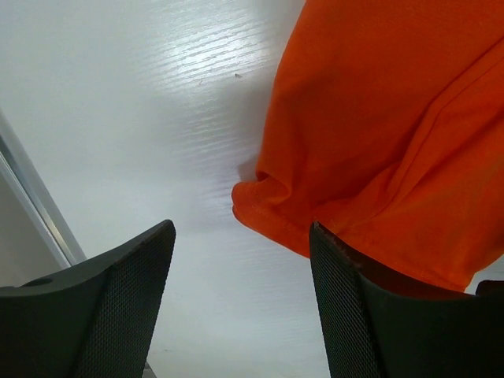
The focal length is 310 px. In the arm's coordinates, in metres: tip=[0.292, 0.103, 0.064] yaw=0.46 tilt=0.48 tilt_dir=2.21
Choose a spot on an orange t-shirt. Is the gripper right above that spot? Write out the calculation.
Orange t-shirt: pixel (378, 127)
Where the gripper would land: (248, 194)
Gap right in the picture ≈ 0.071 m
Gap up in the picture ≈ 0.041 m
Picture right, in the arm's axes = (cos(yaw), sin(yaw)) = (cos(0.46), sin(0.46)) = (0.896, 0.444)
Picture up, in the arm's axes = (-sin(yaw), cos(yaw)) = (-0.444, 0.896)
Move = gap right · picture right + gap up · picture up = 0.071 · (0.896, 0.444) + 0.041 · (-0.444, 0.896) = (0.045, 0.068) m
Goal = tip + move = (0.292, 0.103) + (0.045, 0.068) = (0.337, 0.171) m
Length of the move = √(0.045² + 0.068²) = 0.082 m
Lined up (within 0.02 m)? 0.082 ≥ 0.02, so no
